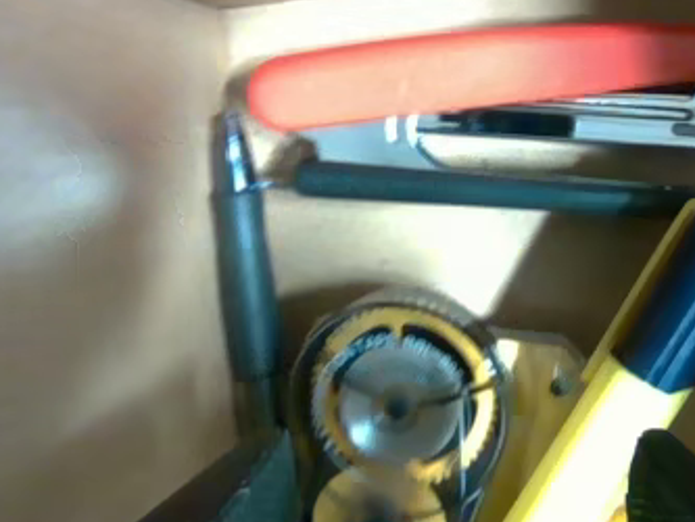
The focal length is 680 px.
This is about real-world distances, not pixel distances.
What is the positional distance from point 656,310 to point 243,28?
4.33 inches

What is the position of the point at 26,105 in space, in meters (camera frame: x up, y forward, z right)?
(0.023, 0.107, -0.047)

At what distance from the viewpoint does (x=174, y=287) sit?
14.6 cm

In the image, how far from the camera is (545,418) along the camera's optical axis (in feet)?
0.471

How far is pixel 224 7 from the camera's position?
0.155m

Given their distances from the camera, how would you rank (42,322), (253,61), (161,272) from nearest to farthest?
1. (42,322)
2. (161,272)
3. (253,61)

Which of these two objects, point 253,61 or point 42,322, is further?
point 253,61

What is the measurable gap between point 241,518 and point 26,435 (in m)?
0.048

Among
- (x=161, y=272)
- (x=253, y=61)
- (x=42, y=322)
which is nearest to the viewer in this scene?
(x=42, y=322)

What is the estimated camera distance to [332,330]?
150 mm

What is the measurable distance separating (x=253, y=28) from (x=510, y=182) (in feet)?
0.229

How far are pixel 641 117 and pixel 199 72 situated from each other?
9.5 cm

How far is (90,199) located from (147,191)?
0.017 metres

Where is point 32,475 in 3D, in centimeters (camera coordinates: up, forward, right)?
(-3.2, 11.2, -4.7)

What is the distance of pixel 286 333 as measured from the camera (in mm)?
168

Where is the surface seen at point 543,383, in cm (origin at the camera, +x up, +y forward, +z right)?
(-2.6, 14.4, 4.3)

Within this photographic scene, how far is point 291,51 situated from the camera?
0.158m

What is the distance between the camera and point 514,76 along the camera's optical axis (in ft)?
0.420

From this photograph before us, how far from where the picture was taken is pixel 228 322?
0.164m

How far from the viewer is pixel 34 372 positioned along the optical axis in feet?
0.363

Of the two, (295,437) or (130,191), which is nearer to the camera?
(130,191)

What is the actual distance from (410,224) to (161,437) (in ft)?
0.223

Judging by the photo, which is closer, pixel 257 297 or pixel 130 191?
pixel 130 191
